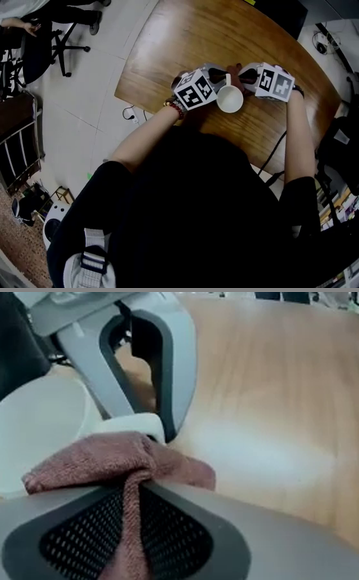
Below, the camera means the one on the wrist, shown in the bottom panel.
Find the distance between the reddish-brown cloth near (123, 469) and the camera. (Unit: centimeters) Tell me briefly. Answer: About 10.7 centimeters.
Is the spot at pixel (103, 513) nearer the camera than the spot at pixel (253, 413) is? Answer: yes
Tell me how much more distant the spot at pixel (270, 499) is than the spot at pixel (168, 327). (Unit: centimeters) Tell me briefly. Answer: Around 5.5 centimeters, I think.
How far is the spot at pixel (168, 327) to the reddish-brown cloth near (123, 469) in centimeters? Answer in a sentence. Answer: The distance is about 9.9 centimeters.
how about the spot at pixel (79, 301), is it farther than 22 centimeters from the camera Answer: no
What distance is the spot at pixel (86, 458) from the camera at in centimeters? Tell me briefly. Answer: Around 9.9 centimeters.
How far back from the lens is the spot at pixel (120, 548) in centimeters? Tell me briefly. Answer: Depth: 11.0 centimeters.
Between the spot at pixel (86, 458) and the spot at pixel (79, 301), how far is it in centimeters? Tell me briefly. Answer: Just about 10.4 centimeters.
